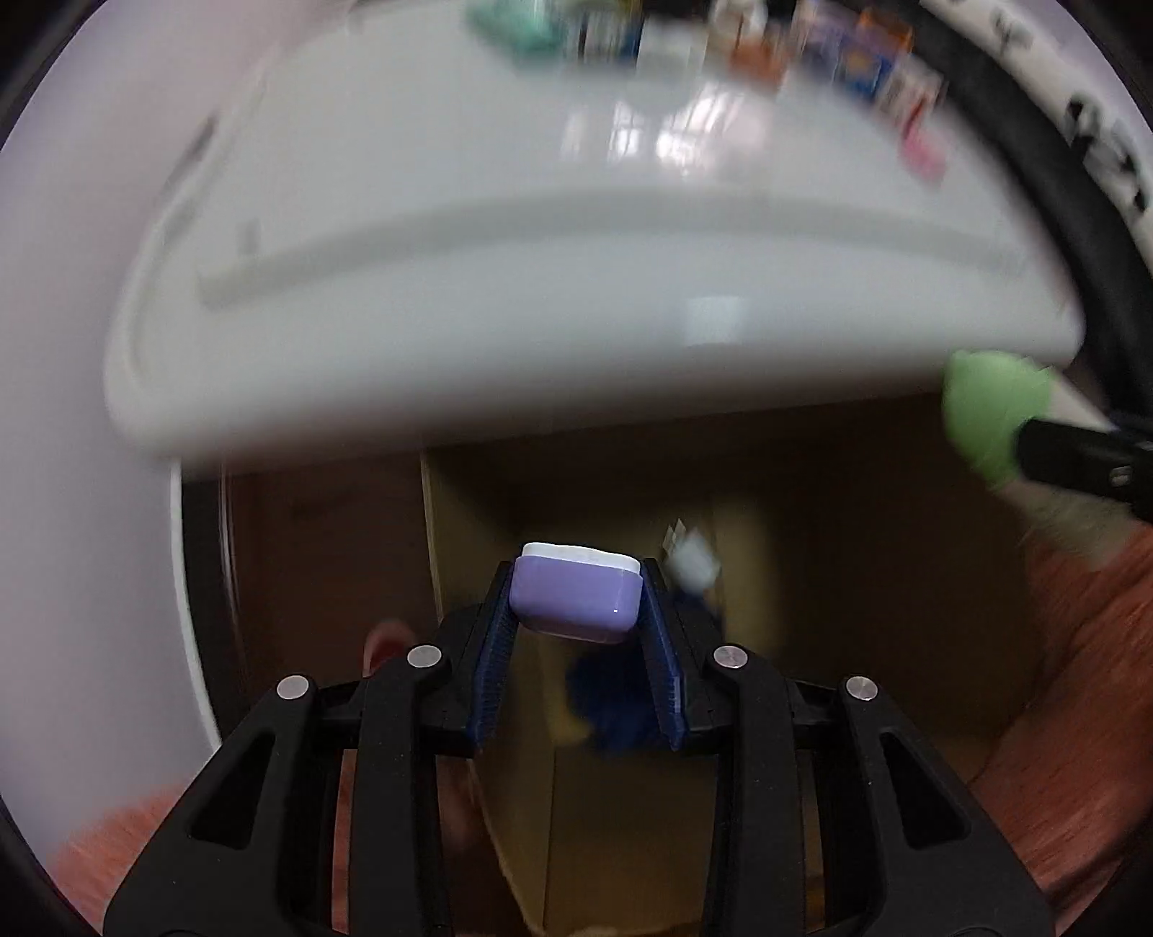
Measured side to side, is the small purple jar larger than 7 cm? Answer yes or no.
no
